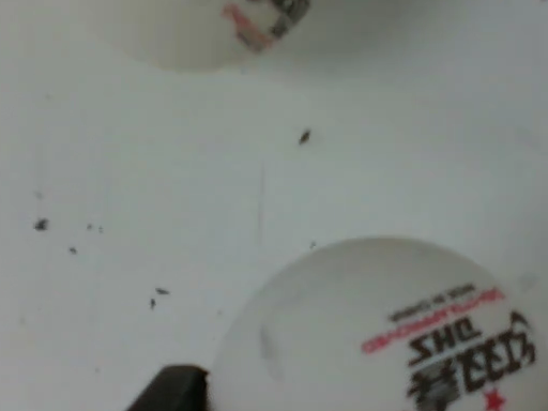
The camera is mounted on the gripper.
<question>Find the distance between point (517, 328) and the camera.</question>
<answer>0.101 metres.</answer>
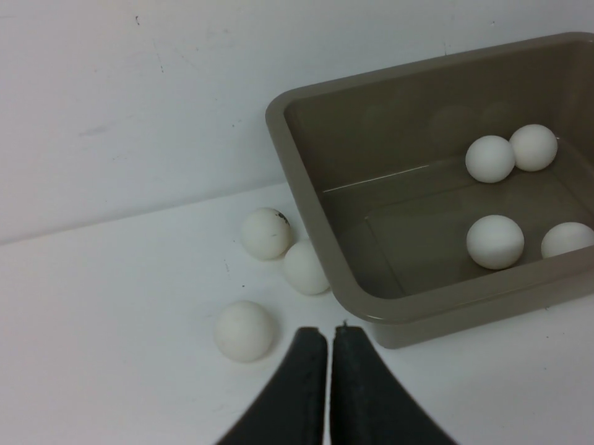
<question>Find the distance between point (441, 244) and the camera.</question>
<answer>0.445 metres.</answer>
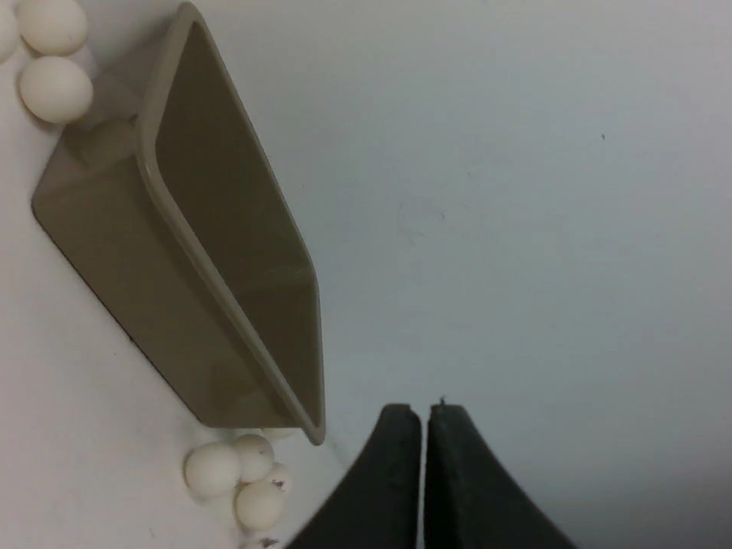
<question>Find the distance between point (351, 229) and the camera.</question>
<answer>0.669 metres.</answer>
